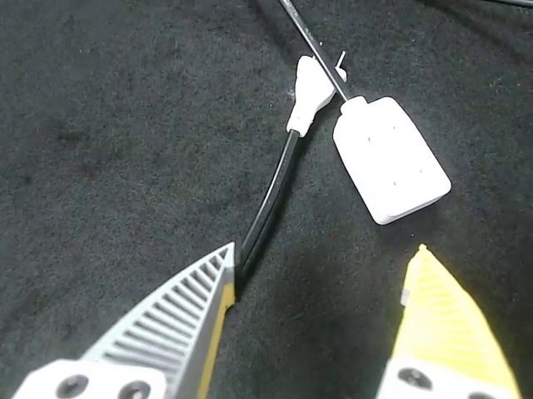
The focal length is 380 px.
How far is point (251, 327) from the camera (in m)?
0.154
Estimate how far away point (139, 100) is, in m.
0.195
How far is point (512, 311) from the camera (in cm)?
15.0
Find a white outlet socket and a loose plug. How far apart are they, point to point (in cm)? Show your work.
White outlet socket: pixel (391, 160), depth ~ 15.3 cm
Loose plug: pixel (307, 93), depth ~ 17.8 cm
Gap across the image ~ 4.6 cm
Depth gap = 17.8 - 15.3 = 2.5 cm
Straight-line distance = sqrt(gap across the image**2 + depth gap**2) = sqrt(4.6**2 + 2.5**2) = 5.2 cm
